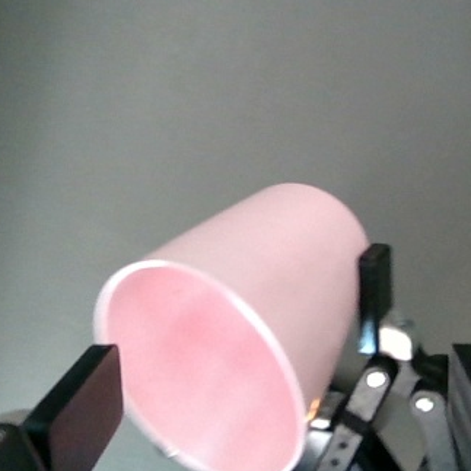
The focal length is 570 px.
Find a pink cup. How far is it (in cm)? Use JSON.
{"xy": [228, 324], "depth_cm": 24.8}
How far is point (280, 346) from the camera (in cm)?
18.5
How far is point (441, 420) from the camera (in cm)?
29.2
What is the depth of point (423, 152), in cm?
58.2
